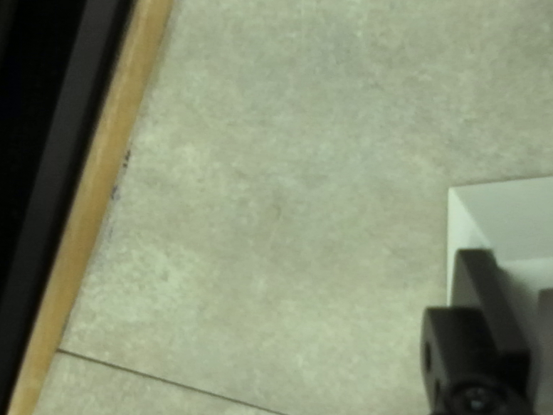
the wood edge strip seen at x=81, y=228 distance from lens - 18.1 centimetres
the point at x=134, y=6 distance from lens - 16.6 centimetres
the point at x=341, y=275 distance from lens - 18.8 centimetres
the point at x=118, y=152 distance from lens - 17.6 centimetres
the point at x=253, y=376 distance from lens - 19.8 centimetres
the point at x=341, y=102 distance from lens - 17.3 centimetres
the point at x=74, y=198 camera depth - 17.9 centimetres
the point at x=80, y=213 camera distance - 18.0 centimetres
